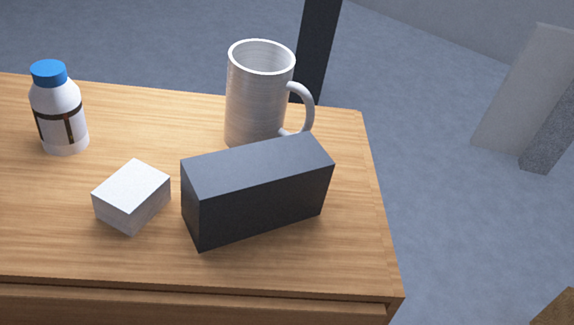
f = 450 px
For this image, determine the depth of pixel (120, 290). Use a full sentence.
The camera depth at pixel (120, 290) is 38.3cm.

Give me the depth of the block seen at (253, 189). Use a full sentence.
The block seen at (253, 189) sits 37.9cm from the camera.

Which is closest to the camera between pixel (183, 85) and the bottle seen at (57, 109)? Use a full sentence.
Out of pixel (183, 85) and the bottle seen at (57, 109), closest to the camera is the bottle seen at (57, 109).

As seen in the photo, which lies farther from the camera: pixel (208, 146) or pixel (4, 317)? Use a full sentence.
From the camera's viewpoint, the farther of pixel (208, 146) and pixel (4, 317) is pixel (208, 146).

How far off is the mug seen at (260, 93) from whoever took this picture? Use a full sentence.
The distance between the lens and the mug seen at (260, 93) is 45.0cm.

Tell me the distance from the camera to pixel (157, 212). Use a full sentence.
From the lens, pixel (157, 212) is about 43.2cm away.

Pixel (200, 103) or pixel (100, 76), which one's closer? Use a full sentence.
Looking at pixel (100, 76) and pixel (200, 103), the camera sits closer to pixel (200, 103).

